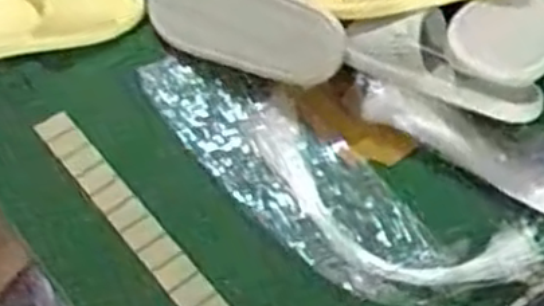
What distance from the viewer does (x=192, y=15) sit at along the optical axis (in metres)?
1.093

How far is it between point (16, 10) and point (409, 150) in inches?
18.79

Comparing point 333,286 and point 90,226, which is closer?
point 333,286

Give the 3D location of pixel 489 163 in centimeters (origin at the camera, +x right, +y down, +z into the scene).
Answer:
(22.7, 1.0, 98.1)

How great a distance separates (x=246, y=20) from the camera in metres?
1.070

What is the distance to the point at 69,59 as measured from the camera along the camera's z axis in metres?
1.099

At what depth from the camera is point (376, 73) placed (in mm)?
1018

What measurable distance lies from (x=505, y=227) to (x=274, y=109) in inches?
10.93

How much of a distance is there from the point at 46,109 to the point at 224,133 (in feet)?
0.709

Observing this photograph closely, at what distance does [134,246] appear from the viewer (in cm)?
98.6

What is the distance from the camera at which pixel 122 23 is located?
109.3 centimetres

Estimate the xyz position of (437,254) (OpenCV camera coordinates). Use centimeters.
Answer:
(16.3, 10.0, 92.7)

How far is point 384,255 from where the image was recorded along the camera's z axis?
939 millimetres

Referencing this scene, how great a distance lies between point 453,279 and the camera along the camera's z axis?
3.003ft

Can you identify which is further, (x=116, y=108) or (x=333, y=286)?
(x=116, y=108)

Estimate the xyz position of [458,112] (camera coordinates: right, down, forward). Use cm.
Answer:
(19.7, -4.3, 99.6)

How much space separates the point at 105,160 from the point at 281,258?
22.2cm

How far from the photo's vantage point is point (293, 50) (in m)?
1.045

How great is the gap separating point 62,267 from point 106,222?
0.065 m

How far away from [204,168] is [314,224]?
0.451 ft
